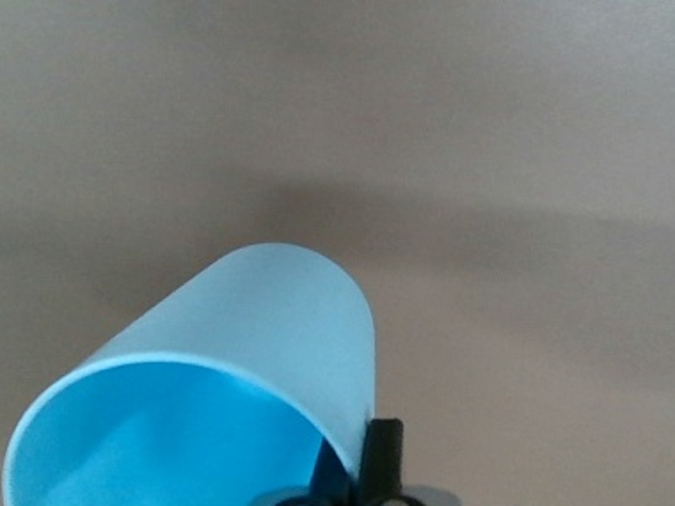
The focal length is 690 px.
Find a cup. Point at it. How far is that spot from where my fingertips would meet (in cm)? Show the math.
Where the fingertips would meet: at (366, 451), depth ≈ 16.4 cm
Cup: at (206, 407), depth ≈ 20.2 cm
Forward = object depth − fingertip depth = 20.2 − 16.4 = 3.8 cm
Right of the fingertips ≈ -4.9 cm
Down from the fingertips ≈ 0.1 cm
Straight-line distance = √(forward² + right² + down²) = √(3.8² + (-4.9)² + 0.1²) = 6.2 cm
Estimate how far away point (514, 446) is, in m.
0.329
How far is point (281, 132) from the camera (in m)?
0.288
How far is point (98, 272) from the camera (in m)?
0.321
